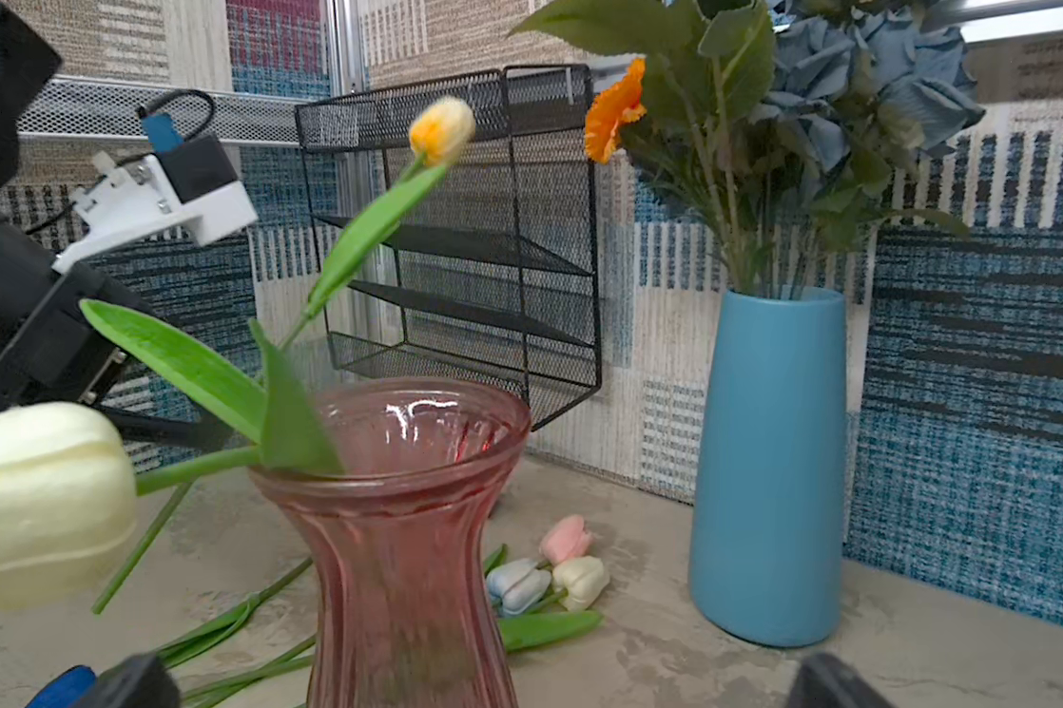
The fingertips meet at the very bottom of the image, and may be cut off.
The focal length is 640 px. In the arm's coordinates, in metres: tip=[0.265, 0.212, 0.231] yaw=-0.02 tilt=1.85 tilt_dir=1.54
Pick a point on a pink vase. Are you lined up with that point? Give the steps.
Pink vase: pixel (418, 659)
Going straight down, the gripper lands: below the picture
Offset right in the picture ≈ -0.020 m
Offset up in the picture ≈ 0.101 m
Picture right, in the arm's axes = (cos(yaw), sin(yaw)) = (cos(-0.02), sin(-0.02)) = (1.000, -0.020)
Picture up, in the arm's axes = (-sin(yaw), cos(yaw)) = (0.020, 1.000)
Move = offset right × picture right + offset up × picture up = -0.020 × (1.000, -0.020) + 0.101 × (0.020, 1.000) = (-0.018, 0.101) m
New position = tip + move = (0.265, 0.212) + (-0.018, 0.101) = (0.247, 0.313) m
Length of the move = √((-0.018)² + 0.101²) = 0.103 m
Lined up (within 0.02 m)? 0.103 ≥ 0.02, so no
